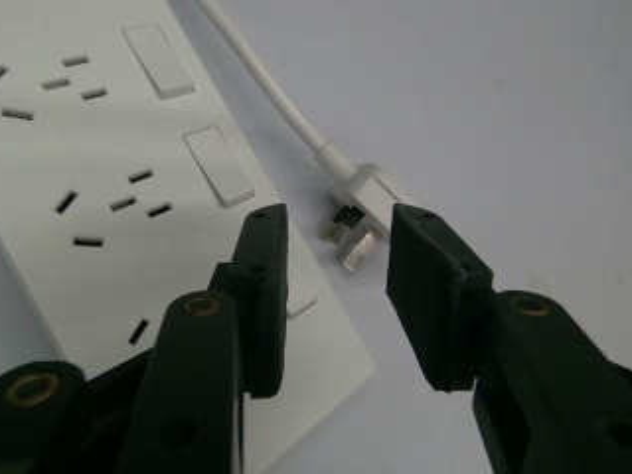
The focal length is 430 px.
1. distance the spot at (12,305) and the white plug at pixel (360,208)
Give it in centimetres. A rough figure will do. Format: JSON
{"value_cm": 13}
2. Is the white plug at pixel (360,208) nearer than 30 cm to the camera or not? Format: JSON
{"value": true}
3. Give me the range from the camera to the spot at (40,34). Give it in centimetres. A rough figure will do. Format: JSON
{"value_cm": 14}
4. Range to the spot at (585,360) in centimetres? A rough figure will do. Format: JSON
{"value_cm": 6}
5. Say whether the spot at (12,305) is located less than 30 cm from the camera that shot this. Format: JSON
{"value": true}
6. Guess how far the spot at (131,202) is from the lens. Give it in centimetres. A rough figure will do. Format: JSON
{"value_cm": 14}
